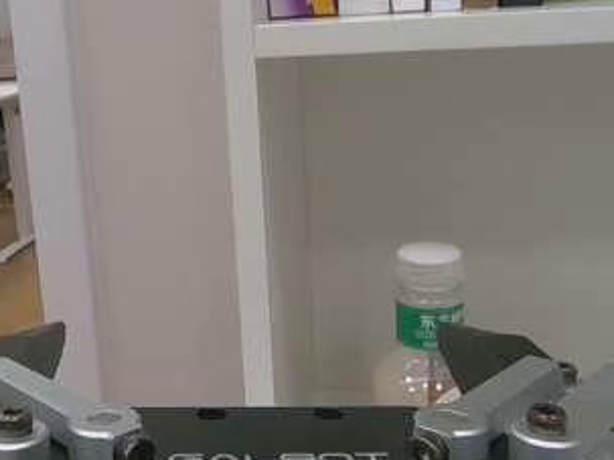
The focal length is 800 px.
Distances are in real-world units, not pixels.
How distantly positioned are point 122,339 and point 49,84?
258 mm

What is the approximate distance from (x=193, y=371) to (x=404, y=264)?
354 millimetres

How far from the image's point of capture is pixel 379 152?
2.258ft

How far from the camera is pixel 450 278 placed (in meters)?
0.488

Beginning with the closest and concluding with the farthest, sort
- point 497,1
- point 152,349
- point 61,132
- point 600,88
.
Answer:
point 497,1 → point 600,88 → point 61,132 → point 152,349

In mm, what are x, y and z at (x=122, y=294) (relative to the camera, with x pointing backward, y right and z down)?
(-762, -179, 63)

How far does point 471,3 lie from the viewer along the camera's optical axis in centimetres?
46.7

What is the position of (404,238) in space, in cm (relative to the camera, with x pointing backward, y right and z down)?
(-70.8, 8.2, 0.6)

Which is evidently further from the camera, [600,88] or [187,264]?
[187,264]

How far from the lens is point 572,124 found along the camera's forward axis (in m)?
0.668

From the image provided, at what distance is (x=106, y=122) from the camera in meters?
0.711

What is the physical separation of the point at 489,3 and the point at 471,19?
0.052m

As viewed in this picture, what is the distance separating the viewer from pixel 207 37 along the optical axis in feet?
2.221

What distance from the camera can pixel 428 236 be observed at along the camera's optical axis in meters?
0.706

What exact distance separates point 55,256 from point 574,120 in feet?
1.560

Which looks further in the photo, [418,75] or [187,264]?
[187,264]

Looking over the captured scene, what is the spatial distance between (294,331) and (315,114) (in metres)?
0.187

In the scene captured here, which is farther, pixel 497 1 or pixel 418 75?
pixel 418 75

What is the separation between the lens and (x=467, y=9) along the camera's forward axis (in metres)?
0.468

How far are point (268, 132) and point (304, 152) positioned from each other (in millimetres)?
208

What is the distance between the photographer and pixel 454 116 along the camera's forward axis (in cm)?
67.4

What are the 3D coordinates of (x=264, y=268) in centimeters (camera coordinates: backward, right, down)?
(-47.2, -2.6, 2.2)

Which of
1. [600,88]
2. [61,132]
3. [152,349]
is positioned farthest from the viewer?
[152,349]
